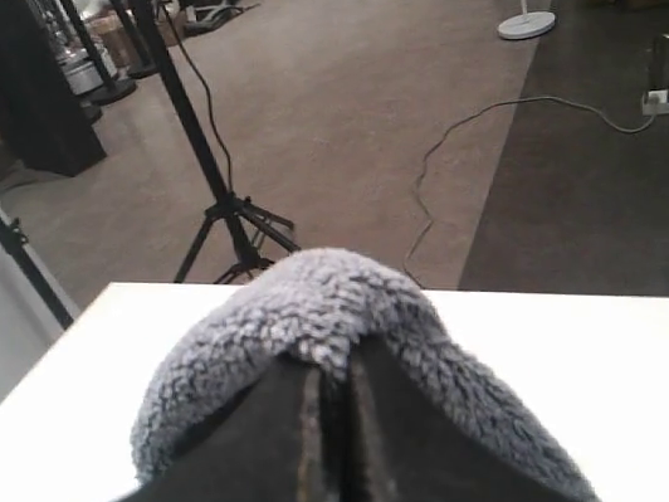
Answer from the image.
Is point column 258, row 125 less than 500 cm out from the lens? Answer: yep
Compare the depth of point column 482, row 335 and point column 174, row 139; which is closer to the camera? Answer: point column 482, row 335
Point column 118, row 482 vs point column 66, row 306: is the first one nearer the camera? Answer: yep
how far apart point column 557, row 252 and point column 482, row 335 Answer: 122.0 cm
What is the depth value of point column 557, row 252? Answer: 158.6 cm
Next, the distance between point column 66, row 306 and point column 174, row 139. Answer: 203.5 cm
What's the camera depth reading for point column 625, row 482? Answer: 34.7 cm
